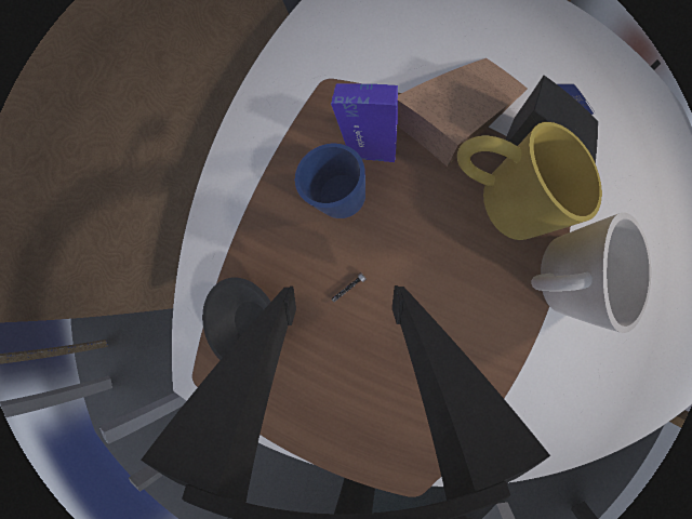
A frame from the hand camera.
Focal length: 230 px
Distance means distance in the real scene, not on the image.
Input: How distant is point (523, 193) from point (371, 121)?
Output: About 4 inches.
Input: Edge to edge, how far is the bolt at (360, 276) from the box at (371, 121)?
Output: About 4 inches.
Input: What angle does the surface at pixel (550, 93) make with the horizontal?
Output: About 0°.
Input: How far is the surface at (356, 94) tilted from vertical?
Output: About 90°.
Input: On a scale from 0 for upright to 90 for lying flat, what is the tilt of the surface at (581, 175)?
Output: About 0°.
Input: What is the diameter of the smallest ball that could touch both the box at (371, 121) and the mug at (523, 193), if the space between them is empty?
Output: About 2 inches.
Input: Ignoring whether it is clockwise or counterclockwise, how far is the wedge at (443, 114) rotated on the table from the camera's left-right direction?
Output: About 43°.
